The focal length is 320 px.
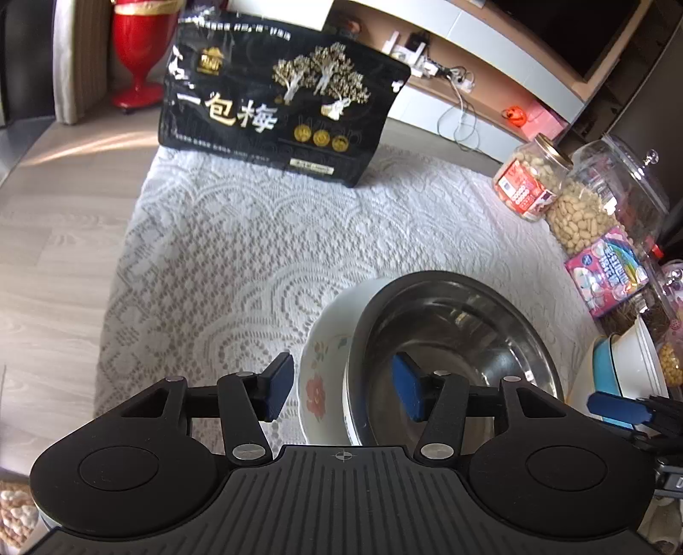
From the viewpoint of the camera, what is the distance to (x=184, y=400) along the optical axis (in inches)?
3.11

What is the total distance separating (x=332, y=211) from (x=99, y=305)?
57.5 centimetres

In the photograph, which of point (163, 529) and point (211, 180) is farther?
point (211, 180)

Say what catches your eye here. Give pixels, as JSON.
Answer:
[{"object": "flowered bowl", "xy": [325, 363]}, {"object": "lace tablecloth", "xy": [239, 265]}]

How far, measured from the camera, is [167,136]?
29.7 centimetres

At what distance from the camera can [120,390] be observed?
6.58 inches

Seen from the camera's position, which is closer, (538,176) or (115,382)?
(115,382)

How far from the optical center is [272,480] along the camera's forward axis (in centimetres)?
5.2

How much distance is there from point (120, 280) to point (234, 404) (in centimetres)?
20.1

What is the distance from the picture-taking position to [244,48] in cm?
23.2

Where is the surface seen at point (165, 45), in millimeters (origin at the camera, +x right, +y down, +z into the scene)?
(-669, -893, 814)

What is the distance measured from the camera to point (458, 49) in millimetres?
1488

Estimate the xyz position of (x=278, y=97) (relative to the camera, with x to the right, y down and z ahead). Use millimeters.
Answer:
(-64, -182, 274)

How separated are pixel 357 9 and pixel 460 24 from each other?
1.758ft

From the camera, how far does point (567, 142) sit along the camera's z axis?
1.857m

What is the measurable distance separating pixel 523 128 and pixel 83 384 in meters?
2.639

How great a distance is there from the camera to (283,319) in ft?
0.816
